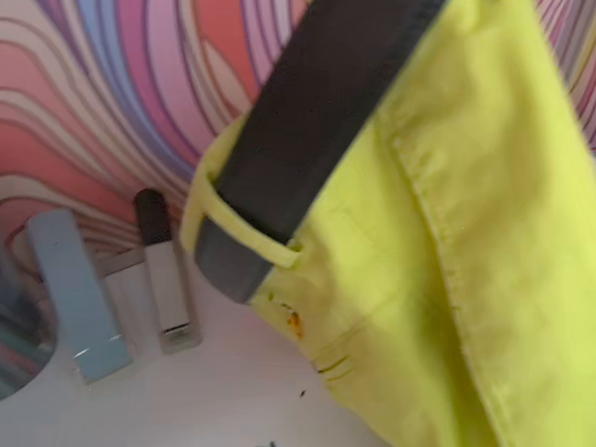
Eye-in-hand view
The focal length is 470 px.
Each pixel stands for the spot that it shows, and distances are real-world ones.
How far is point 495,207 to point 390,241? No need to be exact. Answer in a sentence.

I get 4 cm.

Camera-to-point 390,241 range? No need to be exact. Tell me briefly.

Estimated at 17 cm.

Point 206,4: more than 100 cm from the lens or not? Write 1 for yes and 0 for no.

0

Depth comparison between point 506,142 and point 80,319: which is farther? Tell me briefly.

Looks like point 80,319.

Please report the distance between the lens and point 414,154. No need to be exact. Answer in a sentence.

The depth is 16 cm.

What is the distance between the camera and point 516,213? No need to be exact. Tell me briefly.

Close to 15 cm.

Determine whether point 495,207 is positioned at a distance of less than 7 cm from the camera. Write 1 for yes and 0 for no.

0

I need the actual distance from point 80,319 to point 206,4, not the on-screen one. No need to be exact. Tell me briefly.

Estimated: 27 cm.

